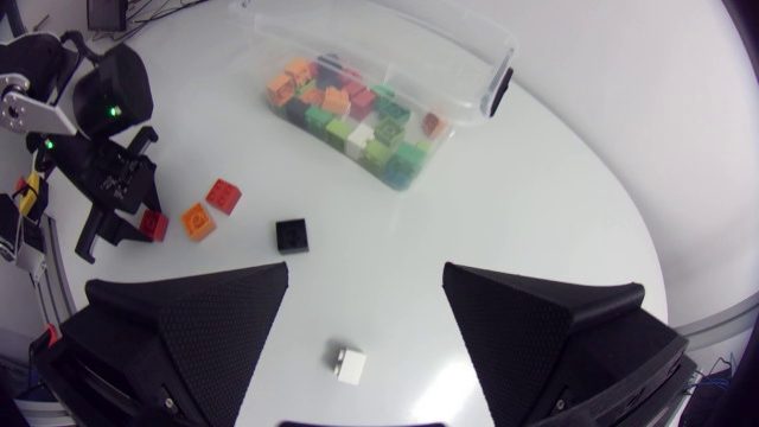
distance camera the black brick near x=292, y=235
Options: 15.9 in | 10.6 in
10.6 in
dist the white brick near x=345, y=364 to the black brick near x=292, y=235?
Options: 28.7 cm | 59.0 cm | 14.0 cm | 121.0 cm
14.0 cm
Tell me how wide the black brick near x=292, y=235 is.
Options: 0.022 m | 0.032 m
0.032 m
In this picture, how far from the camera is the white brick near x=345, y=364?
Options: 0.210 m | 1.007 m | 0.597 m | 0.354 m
0.210 m
